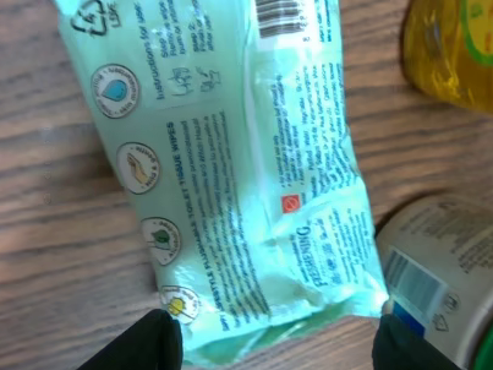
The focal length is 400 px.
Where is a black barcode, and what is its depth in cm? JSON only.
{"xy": [281, 17], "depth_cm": 10.0}
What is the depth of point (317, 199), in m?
0.108
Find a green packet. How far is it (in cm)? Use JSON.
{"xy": [203, 48], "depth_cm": 9.3}
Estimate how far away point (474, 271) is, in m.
0.111
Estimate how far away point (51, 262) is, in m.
0.126
